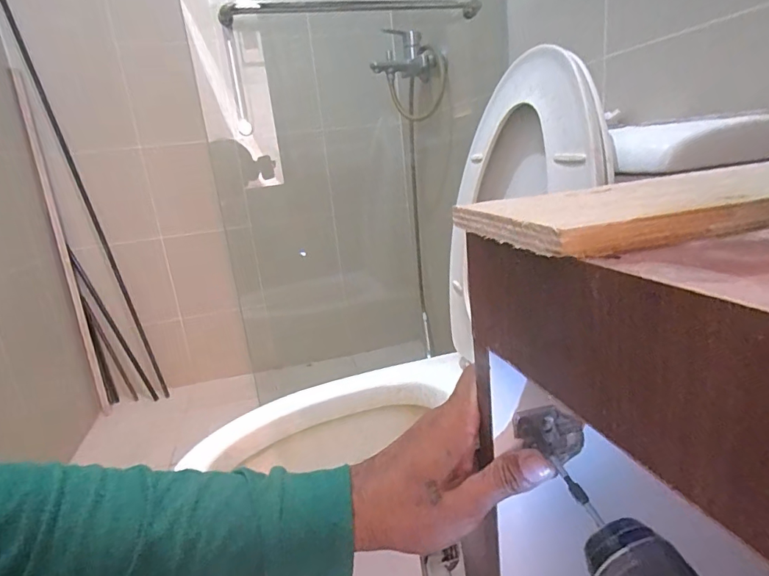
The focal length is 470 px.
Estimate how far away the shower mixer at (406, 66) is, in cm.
126.7
